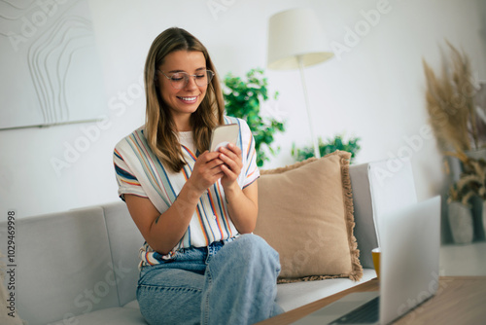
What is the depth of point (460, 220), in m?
3.893
